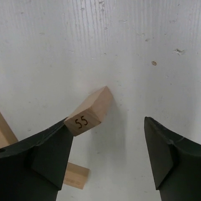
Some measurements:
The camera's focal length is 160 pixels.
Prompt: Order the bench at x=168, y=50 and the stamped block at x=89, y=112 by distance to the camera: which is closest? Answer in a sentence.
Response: The stamped block is nearer the lens.

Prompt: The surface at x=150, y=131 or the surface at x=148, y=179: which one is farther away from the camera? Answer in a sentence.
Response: The surface at x=148, y=179, it's more distant.

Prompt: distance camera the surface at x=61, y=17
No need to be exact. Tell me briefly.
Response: Maybe 0.17m.

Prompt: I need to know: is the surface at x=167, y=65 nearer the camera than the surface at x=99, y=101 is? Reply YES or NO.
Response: NO

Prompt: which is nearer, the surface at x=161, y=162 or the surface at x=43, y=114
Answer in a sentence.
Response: The surface at x=161, y=162 sits closer.

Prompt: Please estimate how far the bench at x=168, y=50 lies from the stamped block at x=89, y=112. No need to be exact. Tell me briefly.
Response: 0.11m or so.

